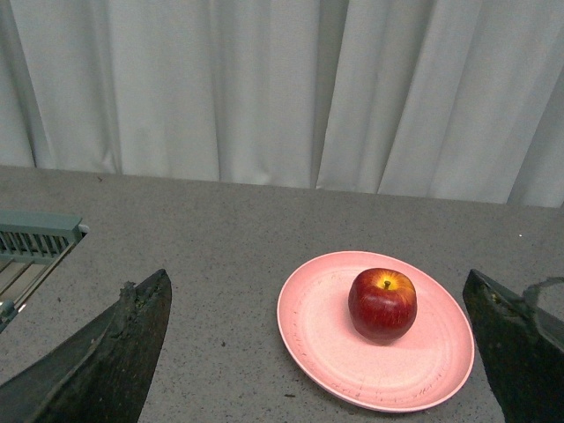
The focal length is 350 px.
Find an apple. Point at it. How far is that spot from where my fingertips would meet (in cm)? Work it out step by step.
Where the fingertips would meet: pixel (317, 280), depth ≈ 10.2 cm
Apple: pixel (382, 299), depth ≈ 37.8 cm
Ahead = object depth - fingertip depth = 37.8 - 10.2 = 27.6 cm
Right of the fingertips ≈ 9.9 cm
Down from the fingertips ≈ 7.0 cm
Total distance = sqrt(ahead^2 + right^2 + down^2) = sqrt(27.6^2 + 9.9^2 + 7.0^2) = 30.1 cm
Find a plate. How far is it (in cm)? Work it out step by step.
Location: (414, 374)
Edges: (280, 293), (470, 369)
Apparent size = sqrt((470 - 280)^2 + (369 - 293)^2) = 205 px
Real size ≈ 22.5 cm
Depth = focal length * real size / apparent size = 350 * 22.5 / 205 = 38.4 cm
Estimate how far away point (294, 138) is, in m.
0.685
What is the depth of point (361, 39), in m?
0.569
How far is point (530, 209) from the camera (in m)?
0.714
